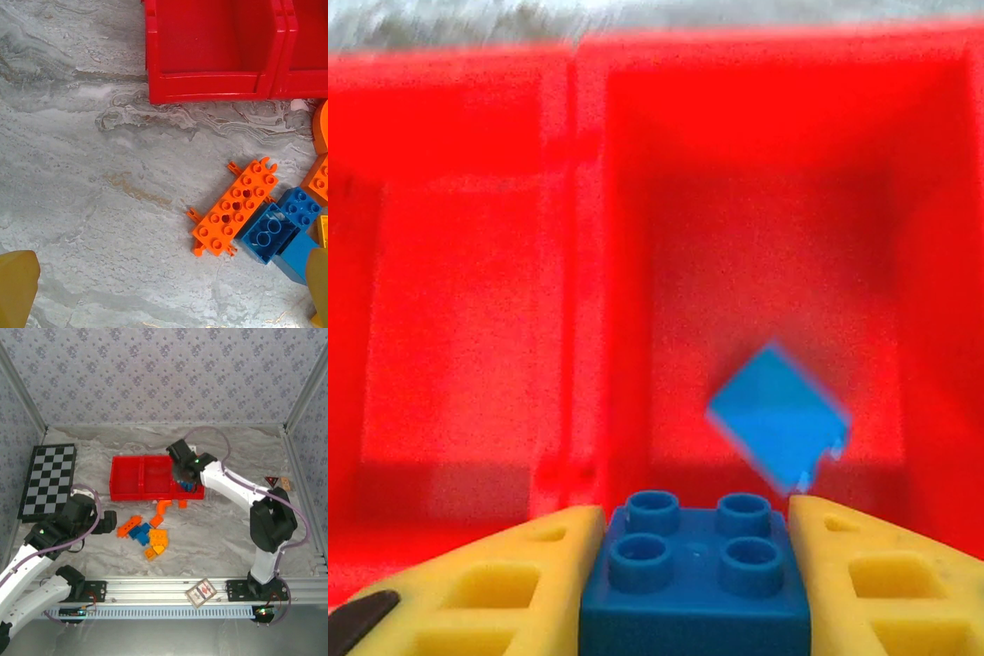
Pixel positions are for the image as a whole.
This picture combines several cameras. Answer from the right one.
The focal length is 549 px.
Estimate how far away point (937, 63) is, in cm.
15.5
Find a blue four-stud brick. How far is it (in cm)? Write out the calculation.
Location: (698, 563)
Opposite edges: (591, 575), (800, 575)
Size in the image = 800 - 591 = 209 px
True size ≈ 2.6 cm
Distance = focal length × true size / size in the image = 549 × 2.6 / 209 = 6.8 cm
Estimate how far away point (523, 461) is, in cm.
22.2
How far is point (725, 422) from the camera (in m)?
0.18
